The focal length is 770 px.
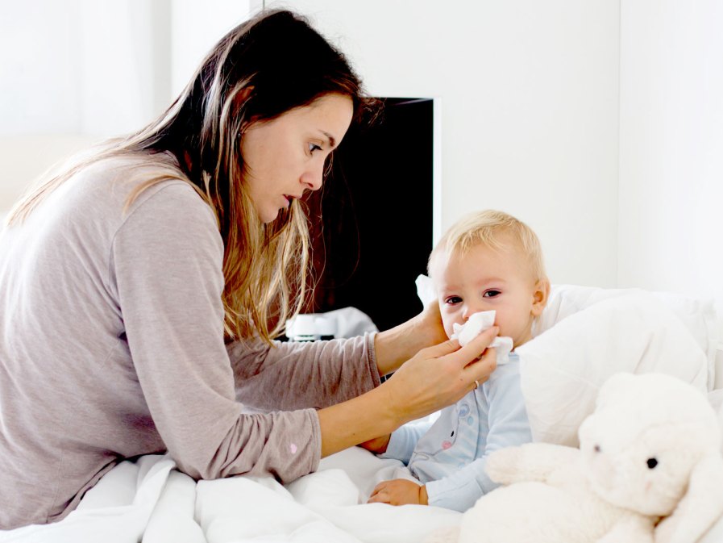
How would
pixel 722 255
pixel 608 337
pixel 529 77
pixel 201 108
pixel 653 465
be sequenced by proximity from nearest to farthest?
1. pixel 653 465
2. pixel 608 337
3. pixel 201 108
4. pixel 722 255
5. pixel 529 77

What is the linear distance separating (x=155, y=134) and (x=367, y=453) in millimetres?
619

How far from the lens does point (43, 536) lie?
83 centimetres

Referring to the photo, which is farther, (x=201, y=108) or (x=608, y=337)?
(x=201, y=108)

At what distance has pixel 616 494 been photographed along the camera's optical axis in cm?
75

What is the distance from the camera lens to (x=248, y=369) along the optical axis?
1.36 m

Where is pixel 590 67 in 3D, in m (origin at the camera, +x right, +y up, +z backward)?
(0.69, 0.62, -2.31)

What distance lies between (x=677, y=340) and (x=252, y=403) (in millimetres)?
751

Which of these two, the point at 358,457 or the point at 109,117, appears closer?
the point at 358,457

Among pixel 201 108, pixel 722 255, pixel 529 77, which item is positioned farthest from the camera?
pixel 529 77

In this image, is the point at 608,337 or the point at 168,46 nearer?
the point at 608,337

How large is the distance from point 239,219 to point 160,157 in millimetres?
149

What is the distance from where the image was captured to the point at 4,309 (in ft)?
3.34

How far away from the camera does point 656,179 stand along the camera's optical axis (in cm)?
195

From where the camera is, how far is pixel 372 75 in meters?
2.28

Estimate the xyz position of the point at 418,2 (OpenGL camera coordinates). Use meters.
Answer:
(0.17, 0.80, -2.28)

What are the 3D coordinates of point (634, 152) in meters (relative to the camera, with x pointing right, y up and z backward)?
(0.76, 0.33, -2.13)

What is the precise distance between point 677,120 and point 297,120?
3.51ft

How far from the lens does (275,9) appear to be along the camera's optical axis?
1.17 metres

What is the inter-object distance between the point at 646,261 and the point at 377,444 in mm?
1054

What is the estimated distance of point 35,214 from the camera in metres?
1.07

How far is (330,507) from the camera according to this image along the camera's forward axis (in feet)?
3.10

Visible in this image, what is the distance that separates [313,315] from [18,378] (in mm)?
1334
